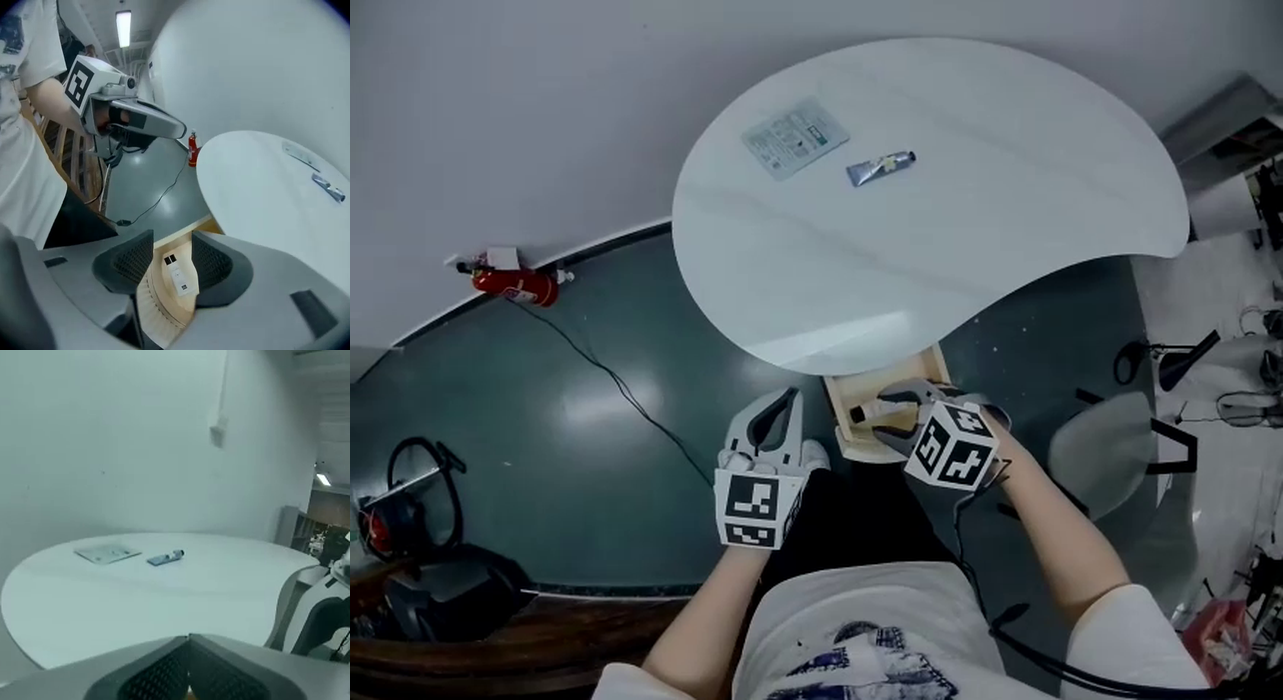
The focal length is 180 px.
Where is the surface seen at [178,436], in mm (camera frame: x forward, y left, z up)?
(802, -13, 398)

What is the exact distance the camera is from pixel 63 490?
57.4cm

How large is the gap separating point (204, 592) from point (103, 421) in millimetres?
644

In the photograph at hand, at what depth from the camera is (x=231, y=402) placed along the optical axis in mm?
949

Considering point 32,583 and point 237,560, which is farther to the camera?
point 237,560

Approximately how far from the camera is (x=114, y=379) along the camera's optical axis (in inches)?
23.00

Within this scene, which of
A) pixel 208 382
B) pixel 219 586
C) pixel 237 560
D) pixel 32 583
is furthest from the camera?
pixel 208 382

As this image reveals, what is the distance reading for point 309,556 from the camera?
825 mm

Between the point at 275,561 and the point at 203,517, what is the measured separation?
46.1 cm

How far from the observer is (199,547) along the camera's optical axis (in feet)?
2.241

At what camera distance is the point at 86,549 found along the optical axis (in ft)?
1.488

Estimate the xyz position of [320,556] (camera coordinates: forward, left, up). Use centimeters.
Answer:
(317.4, -302.8, -61.0)

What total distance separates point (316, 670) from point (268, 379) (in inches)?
67.33

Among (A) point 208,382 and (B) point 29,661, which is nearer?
(B) point 29,661

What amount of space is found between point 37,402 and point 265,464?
1.381 metres

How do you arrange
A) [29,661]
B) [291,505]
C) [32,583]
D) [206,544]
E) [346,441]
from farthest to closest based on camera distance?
[346,441] → [291,505] → [206,544] → [32,583] → [29,661]

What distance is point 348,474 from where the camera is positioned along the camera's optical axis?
396.6 centimetres

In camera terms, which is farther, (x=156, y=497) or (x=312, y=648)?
(x=156, y=497)

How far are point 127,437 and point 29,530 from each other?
0.470 meters

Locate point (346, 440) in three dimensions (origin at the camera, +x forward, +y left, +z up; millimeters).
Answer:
(2466, -3054, 1628)

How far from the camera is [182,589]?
13.10 inches

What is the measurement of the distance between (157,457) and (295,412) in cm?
165.6

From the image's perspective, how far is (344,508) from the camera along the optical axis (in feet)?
15.388
